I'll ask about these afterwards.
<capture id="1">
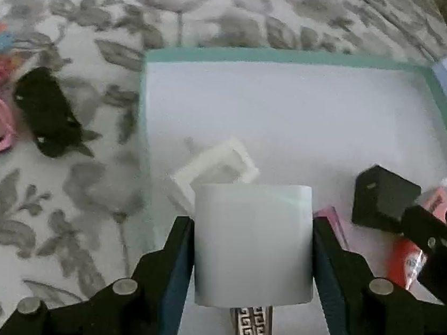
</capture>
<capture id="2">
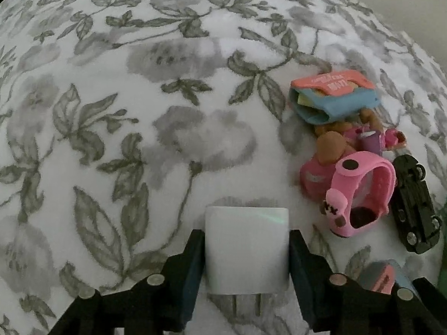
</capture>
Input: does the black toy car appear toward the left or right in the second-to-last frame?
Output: left
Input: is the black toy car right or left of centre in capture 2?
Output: right
